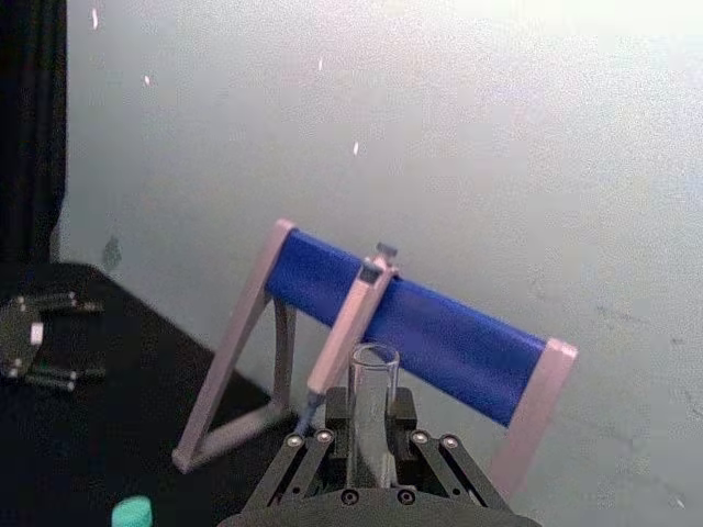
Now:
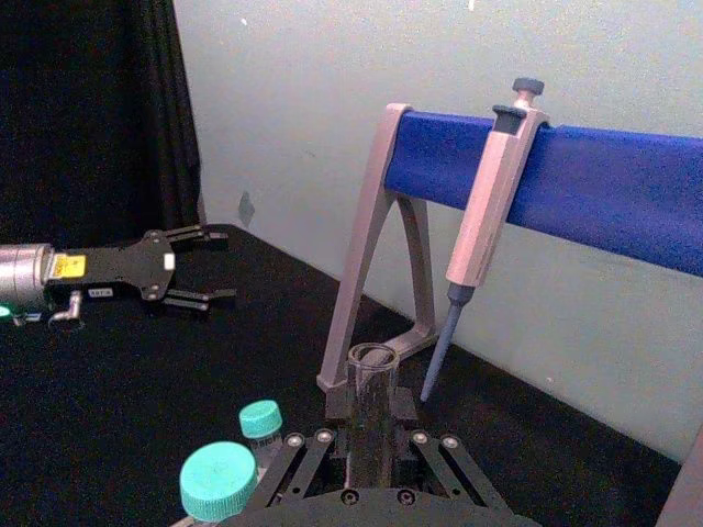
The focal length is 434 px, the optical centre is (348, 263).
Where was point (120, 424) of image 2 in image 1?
out of view
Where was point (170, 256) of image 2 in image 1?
[38, 327]
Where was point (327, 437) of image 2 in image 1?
on the gripper
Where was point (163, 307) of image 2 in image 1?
[22, 385]
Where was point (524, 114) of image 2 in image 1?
[382, 271]
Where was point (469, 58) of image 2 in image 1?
[349, 189]
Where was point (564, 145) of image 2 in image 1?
[408, 296]
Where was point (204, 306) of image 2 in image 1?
[71, 386]
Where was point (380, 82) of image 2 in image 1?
[272, 182]
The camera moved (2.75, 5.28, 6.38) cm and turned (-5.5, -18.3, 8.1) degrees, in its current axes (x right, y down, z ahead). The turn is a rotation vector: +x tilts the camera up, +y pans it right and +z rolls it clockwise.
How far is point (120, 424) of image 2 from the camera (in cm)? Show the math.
Match in image 1: out of view, so can't triangulate
Depth by eye ≈ 39.1 cm
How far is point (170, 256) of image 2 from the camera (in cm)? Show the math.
Match in image 1: (38, 327)
Lens distortion: small
Without the rotation = (38, 327) rotated by (5.5, 18.3, -8.1) degrees = (222, 306)
Parallax in x = 222 - 170 = 52 px
Pixels from centre = 222 - 348 = -126 px
Depth = (focal length · move right - pixels from centre · move ahead) / parallax = (434 · 2.75 - (-126) · 6.38) / 52 = (1193.5 - (-803.88)) / 52 = 1997.38 / 52 = 38.4 cm
